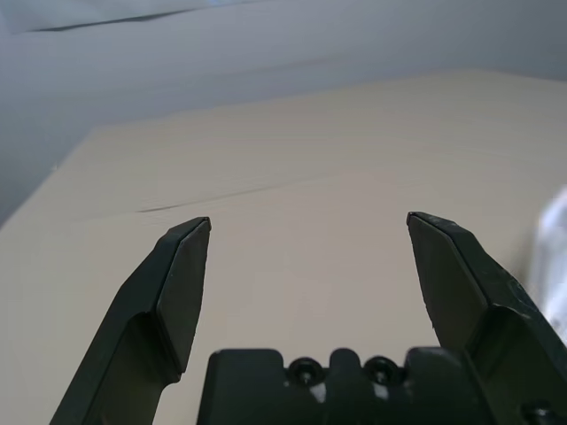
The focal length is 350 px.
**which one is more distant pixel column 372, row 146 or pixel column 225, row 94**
The farther one is pixel column 225, row 94.

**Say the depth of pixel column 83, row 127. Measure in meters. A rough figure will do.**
0.98 metres or so.

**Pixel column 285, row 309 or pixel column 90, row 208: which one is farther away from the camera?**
Pixel column 90, row 208 lies farther out.

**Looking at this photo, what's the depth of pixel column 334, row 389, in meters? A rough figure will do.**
Roughly 0.06 metres.

